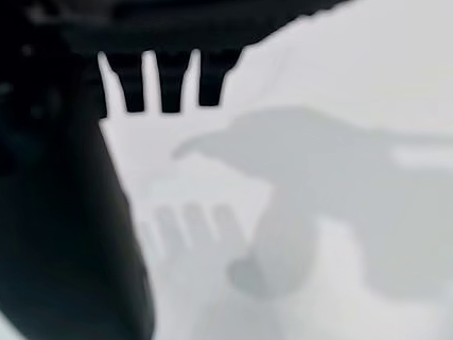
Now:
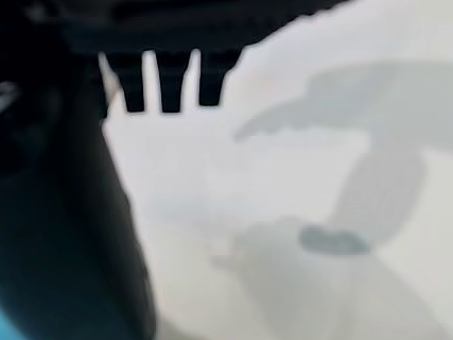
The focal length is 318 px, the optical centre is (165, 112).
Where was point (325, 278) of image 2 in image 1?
[152, 236]
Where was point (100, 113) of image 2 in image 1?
on the gripper
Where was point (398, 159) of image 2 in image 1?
[238, 155]
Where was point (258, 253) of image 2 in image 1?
hidden
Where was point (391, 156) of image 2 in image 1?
[234, 152]
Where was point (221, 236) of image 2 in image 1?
hidden
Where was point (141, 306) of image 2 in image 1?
on the gripper
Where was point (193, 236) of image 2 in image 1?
hidden
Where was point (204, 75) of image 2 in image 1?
on the gripper
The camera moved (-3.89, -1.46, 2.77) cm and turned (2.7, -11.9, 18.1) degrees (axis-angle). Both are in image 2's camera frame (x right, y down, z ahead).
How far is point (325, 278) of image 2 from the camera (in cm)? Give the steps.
Match in image 1: (152, 236)
Lens distortion: small
Corrected for the turn = (152, 236) rotated by (-2.7, 11.9, -18.1) degrees = (262, 244)
Parallax in x = 262 − 325 = -63 px
Pixels from centre = 262 − 165 = 97 px
Depth = (focal length × move right − pixels from centre × move ahead) / parallax = (318 × (-3.89) − 97 × 2.77) / (-63) = (-1237.02 − 268.69) / (-63) = -1505.71 / (-63) = 23.9 cm
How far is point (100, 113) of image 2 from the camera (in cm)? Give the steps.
Match in image 1: it moves with the camera, so can't triangulate
Depth ≈ 7.8 cm
